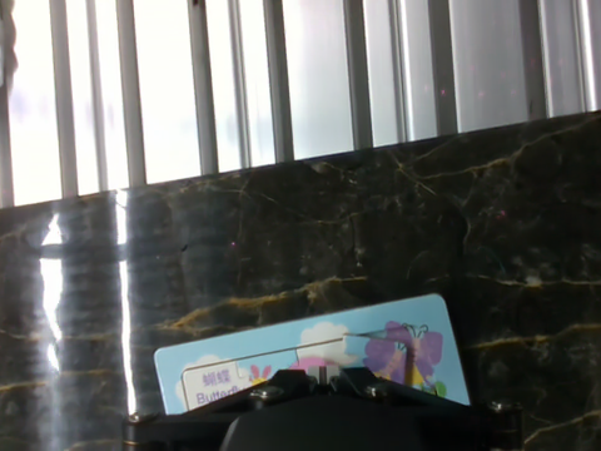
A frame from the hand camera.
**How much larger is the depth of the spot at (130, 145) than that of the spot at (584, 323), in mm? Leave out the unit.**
58

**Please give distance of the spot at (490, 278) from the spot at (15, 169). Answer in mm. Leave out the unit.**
255

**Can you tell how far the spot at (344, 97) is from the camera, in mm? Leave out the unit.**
272

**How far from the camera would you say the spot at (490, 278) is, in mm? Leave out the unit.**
253

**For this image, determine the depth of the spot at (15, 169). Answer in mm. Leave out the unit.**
319

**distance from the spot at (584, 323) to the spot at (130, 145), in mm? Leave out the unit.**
236

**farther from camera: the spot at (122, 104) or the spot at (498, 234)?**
spot at (122, 104)

